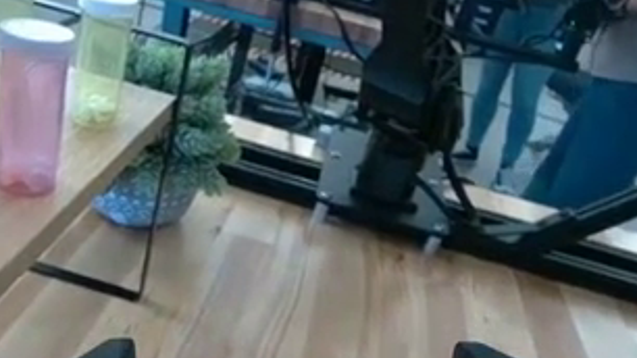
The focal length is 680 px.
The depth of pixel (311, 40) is 1717 mm.
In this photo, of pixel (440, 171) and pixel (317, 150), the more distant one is pixel (317, 150).
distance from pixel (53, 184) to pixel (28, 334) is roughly 174 mm
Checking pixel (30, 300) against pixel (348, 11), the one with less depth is pixel (30, 300).
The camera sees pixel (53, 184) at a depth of 263 mm.
